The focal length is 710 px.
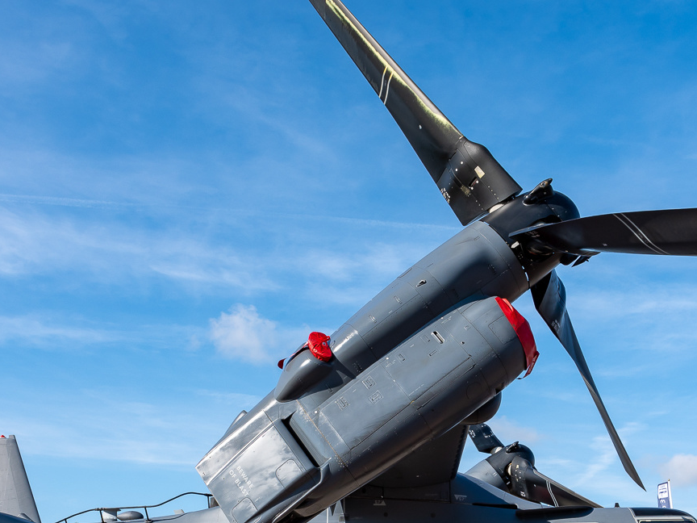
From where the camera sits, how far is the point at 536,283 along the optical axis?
10.8 metres

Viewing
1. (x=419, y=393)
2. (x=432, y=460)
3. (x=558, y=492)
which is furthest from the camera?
(x=558, y=492)

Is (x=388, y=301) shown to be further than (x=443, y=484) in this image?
No

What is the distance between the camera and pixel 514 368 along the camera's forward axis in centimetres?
923

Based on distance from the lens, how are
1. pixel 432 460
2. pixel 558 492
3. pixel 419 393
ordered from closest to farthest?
pixel 419 393 < pixel 432 460 < pixel 558 492

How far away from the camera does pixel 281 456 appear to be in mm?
9381

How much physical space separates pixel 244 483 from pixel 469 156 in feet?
19.5

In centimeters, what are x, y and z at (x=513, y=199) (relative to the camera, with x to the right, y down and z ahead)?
(246, -90, 1066)

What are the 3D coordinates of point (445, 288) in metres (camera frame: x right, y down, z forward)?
(1.33, 0.38, 9.71)

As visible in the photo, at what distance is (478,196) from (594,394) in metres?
3.74

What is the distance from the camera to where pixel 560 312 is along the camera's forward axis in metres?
11.7

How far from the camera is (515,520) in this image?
1245 centimetres

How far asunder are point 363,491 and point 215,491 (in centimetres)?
379

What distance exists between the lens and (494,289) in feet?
32.7

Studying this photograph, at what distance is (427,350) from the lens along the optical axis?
9.25 meters

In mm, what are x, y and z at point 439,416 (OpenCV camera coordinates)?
(1170, 1987, 9006)

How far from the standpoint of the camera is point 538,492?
1364cm

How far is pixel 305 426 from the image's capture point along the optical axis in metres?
9.46

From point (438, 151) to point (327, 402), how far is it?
4545 mm

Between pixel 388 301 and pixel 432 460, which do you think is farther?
pixel 432 460

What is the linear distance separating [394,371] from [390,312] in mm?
851

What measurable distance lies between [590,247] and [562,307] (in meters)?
2.24

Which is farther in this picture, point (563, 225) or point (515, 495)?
point (515, 495)
